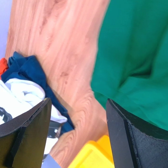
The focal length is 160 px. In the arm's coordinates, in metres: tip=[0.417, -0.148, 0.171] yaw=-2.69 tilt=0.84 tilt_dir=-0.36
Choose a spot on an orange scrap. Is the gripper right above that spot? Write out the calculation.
Orange scrap: at (1, 67)
Where the gripper would land: (132, 74)
Gap right in the picture ≈ -0.336 m
Gap up in the picture ≈ -0.021 m, after correcting for the viewing angle (in raw pixels, the point is above the landing spot)
Picture right, in the arm's axes = (cos(yaw), sin(yaw)) = (cos(-2.69), sin(-2.69)) = (-0.900, -0.436)
Picture up, in the arm's axes = (-sin(yaw), cos(yaw)) = (0.436, -0.900)
Move = gap right × picture right + gap up × picture up = -0.336 × (-0.900, -0.436) + (-0.021) × (0.436, -0.900) = (0.293, 0.165) m
New position = tip + move = (0.417, -0.148) + (0.293, 0.165) = (0.710, 0.017) m
Length of the move = √(0.293² + 0.165²) = 0.336 m
Lined up (within 0.02 m)? 0.336 ≥ 0.02, so no
